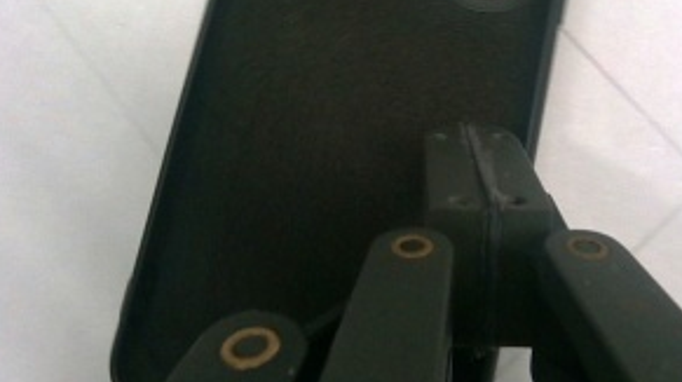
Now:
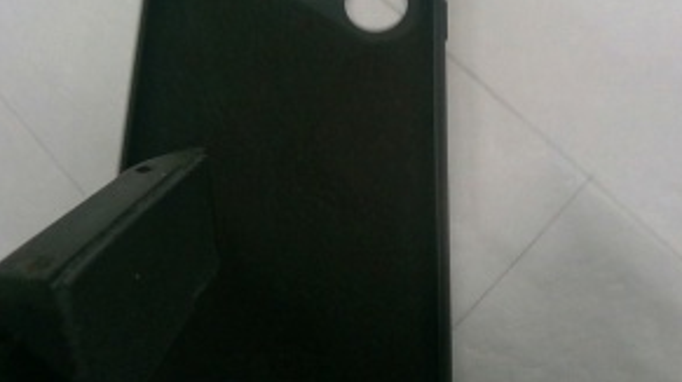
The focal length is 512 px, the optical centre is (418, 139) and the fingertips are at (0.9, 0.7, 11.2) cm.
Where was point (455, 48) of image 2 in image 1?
[570, 26]
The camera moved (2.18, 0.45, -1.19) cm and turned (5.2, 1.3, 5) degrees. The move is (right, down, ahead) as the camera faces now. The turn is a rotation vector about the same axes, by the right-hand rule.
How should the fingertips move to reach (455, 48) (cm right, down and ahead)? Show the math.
Same point in image 1: (570, 26)
Lens distortion: small
Without the rotation = (570, 26) rotated by (-5.2, -1.3, -5) degrees = (547, 62)
Shift in x = 547 - 455 = 92 px
Pixels from centre = 547 - 418 = 129 px
Depth = (focal length * move right - pixels from centre * move ahead) / shift = (512 * 2.18 - 129 * (-1.19)) / 92 = (1116.16 - (-153.51)) / 92 = 1269.67 / 92 = 13.8 cm
Right of the camera = (x - centre x) * depth / focal length = (455 - 418) * 13.8 / 512 = 1.0 cm
Down from the camera = (y - centre y) * depth / focal length = (48 - 139) * 13.8 / 512 = -2.5 cm
From the fingertips = (right, down, depth) - fingertips = (1.0, -2.5, 13.8) - (0.9, 0.7, 11.2) = (0.1, -3.2, 2.6) cm
Would closing now pinch that exact spot? no
